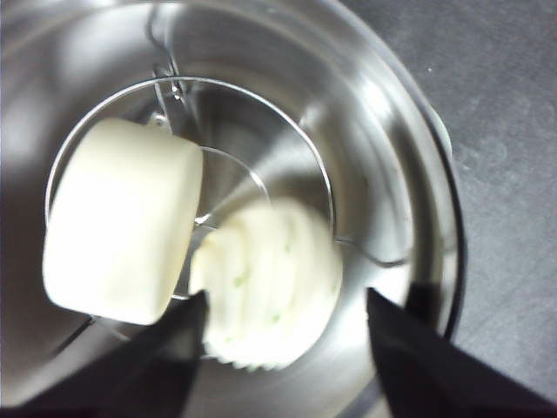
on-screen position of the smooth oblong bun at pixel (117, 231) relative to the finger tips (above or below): above
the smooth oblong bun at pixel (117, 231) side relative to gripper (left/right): left
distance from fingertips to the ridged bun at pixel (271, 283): 8 millimeters
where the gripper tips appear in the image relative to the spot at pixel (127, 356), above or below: above
